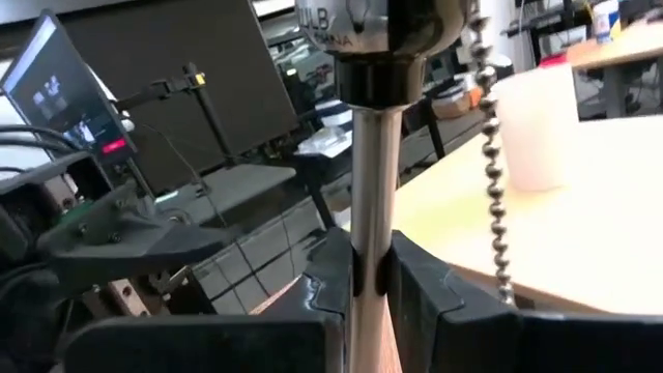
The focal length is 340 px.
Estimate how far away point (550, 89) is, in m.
0.663
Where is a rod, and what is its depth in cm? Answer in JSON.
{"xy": [376, 134], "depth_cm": 8.1}
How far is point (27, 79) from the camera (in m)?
0.817
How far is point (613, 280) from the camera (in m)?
0.458
